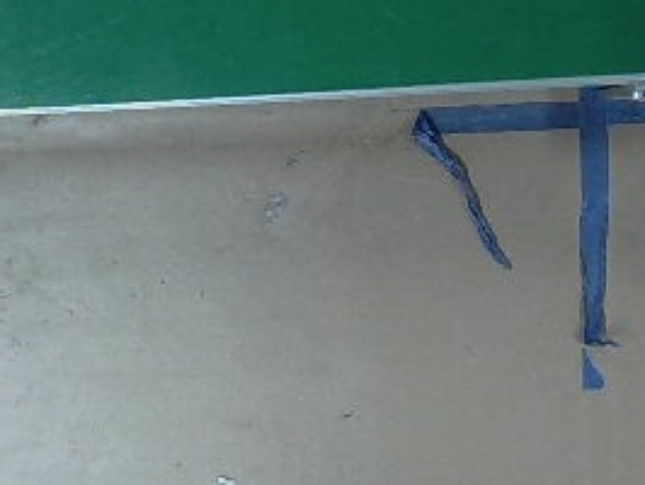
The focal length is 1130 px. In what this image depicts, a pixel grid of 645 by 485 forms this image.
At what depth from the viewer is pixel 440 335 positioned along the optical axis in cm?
42.6

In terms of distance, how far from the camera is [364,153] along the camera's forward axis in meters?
0.42

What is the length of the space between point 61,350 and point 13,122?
3.54 inches

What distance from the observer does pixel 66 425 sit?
438 mm

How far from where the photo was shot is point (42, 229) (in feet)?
1.42

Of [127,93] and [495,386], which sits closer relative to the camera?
[127,93]

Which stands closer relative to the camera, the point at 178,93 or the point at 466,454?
the point at 178,93

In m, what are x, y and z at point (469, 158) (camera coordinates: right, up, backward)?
(0.054, 0.031, -0.420)

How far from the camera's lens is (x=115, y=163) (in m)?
0.43

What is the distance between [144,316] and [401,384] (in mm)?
102

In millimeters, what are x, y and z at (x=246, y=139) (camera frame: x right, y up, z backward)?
(-29, 39, -424)

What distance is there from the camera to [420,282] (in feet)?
1.39

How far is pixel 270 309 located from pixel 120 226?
66 millimetres

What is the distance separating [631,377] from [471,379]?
0.193 ft

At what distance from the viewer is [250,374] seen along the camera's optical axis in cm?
43.2

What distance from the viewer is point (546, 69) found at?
0.34m

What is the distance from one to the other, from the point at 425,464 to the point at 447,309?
6.0 centimetres

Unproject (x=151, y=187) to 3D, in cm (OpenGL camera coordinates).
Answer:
(-6.5, 2.1, -42.8)

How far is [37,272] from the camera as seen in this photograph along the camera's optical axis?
17.07 inches

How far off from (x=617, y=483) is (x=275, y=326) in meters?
0.14

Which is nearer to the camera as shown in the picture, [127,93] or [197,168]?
[127,93]
